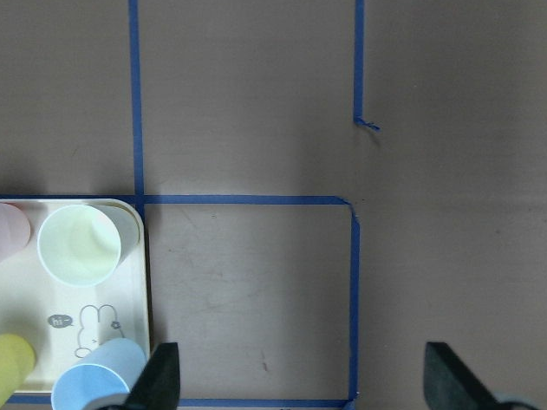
The depth of the spot at 393,334 is 46.3 cm.
The depth of the spot at 492,155 is 44.1 cm.
The depth of the spot at 388,214 is 44.8 cm.
